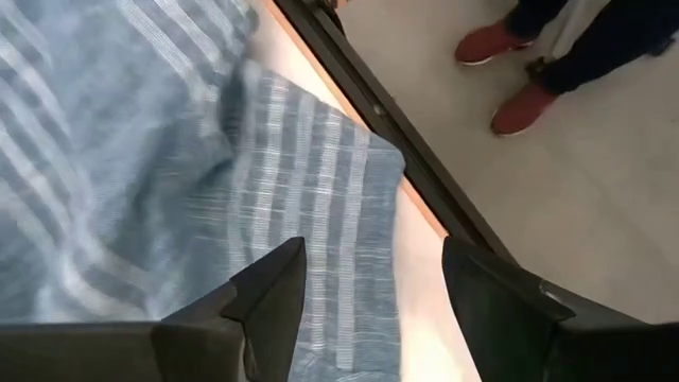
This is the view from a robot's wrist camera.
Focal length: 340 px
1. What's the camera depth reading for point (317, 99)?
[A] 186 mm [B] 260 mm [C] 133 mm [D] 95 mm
[A] 186 mm
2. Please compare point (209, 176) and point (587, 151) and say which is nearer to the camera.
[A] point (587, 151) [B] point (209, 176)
[B] point (209, 176)
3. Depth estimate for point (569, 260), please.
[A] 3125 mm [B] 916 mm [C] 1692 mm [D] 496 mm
[B] 916 mm
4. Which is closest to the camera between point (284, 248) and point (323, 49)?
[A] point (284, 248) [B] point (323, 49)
[A] point (284, 248)
